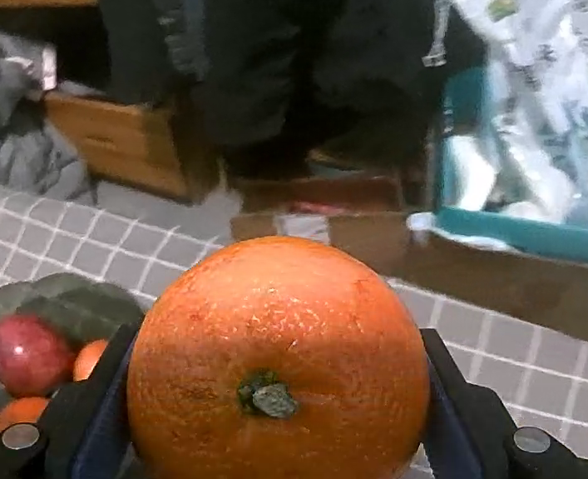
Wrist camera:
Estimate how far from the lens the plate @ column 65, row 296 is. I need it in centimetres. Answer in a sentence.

It's roughly 42.6 cm from the lens.

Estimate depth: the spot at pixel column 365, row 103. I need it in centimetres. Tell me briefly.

Maybe 65.4 cm.

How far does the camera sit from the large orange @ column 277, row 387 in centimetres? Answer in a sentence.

Its depth is about 7.5 cm.

